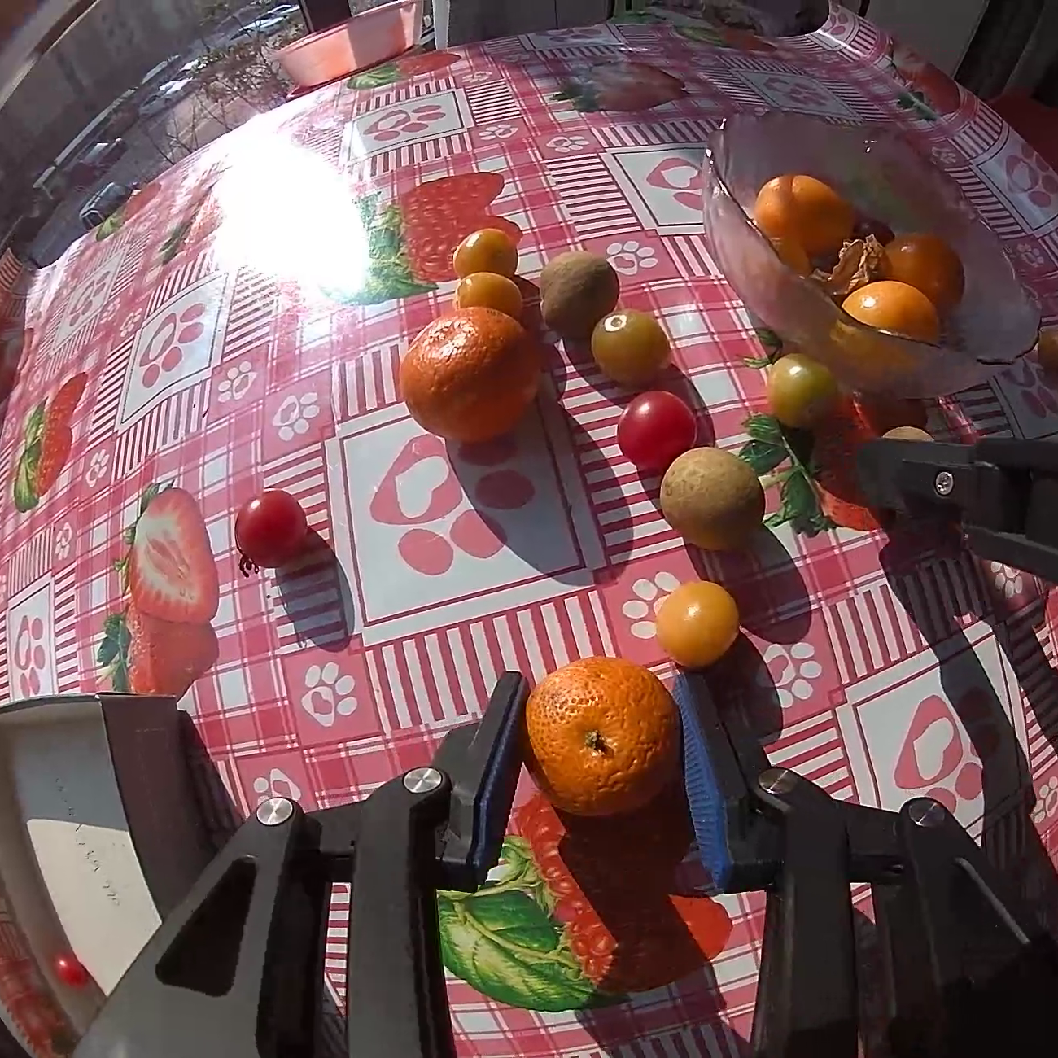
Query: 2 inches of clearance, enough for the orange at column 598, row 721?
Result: Yep
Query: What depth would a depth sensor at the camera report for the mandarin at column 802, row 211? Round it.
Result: About 5 inches
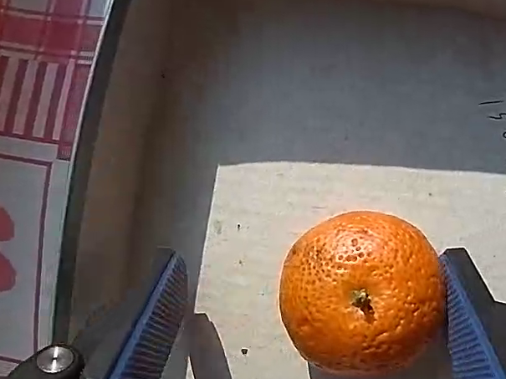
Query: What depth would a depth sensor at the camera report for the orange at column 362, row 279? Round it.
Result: About 4 inches
